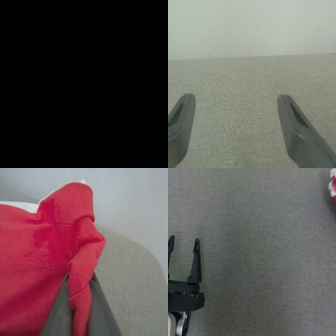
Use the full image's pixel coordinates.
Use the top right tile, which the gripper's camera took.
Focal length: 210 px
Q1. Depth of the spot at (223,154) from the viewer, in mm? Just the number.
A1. 154

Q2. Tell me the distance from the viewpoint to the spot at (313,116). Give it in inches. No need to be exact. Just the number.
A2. 8

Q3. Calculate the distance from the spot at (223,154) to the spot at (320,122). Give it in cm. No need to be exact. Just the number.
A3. 10

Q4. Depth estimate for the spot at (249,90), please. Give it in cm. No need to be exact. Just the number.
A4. 24

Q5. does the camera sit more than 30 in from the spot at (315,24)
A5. no

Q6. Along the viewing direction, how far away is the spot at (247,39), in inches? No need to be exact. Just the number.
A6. 21

